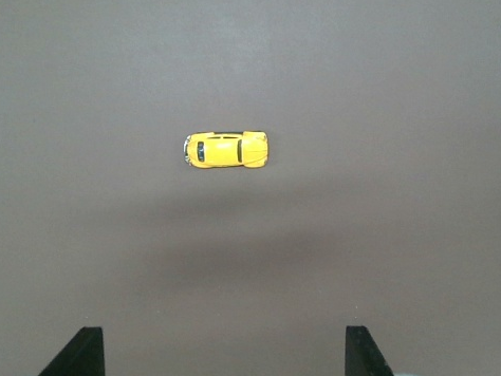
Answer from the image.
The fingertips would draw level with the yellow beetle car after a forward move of 36.5 cm.
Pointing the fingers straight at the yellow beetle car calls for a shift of 2.9 cm left and 6.7 cm up.
